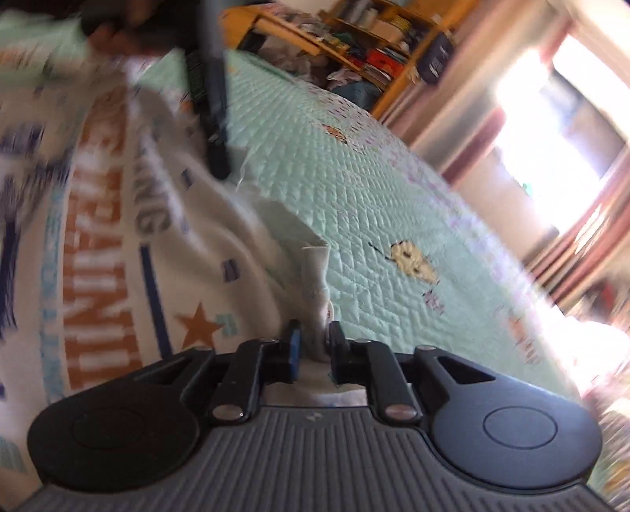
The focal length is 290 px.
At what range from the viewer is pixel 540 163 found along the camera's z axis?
2039 millimetres

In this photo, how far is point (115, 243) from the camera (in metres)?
0.13

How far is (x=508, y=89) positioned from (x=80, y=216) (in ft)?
8.14

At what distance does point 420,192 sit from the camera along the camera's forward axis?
0.72 meters

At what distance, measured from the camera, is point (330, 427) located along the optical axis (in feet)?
0.17

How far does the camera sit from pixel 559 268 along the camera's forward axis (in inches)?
63.37

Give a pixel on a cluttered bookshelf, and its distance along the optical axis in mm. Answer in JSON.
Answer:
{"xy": [354, 47], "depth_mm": 1891}

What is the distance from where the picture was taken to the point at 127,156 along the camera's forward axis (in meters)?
0.16

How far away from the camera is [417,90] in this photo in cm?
191.3

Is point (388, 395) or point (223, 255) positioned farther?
point (223, 255)

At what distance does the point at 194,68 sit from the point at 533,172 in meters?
2.94

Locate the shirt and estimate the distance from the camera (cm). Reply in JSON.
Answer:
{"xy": [117, 236], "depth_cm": 13.3}

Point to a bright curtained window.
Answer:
(551, 117)

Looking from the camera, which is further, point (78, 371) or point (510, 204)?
point (510, 204)

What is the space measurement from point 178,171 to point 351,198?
0.24 m

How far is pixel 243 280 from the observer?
147 mm

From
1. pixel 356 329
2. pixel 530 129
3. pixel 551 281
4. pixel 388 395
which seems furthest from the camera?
pixel 530 129

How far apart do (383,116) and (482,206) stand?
3.364 ft

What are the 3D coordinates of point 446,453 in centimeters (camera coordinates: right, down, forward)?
(2.5, 3.7, 4.2)

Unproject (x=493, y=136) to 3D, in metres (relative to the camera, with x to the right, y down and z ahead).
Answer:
(1.305, -0.886, 1.745)
